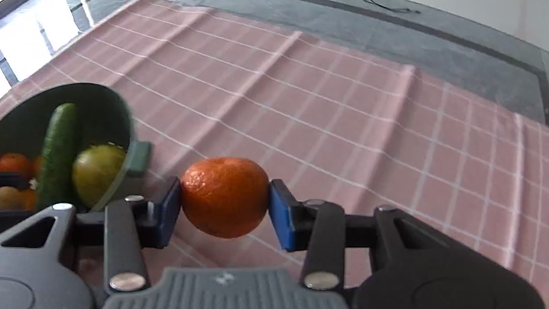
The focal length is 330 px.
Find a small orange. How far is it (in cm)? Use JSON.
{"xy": [224, 192], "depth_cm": 13.2}
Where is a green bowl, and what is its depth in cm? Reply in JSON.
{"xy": [104, 112], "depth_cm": 33.3}
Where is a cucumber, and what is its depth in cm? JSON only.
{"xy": [59, 150], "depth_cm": 28.6}
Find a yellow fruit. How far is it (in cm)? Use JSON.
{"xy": [96, 165], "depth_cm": 27.3}
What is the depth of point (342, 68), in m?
0.416
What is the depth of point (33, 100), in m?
0.330
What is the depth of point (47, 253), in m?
0.062
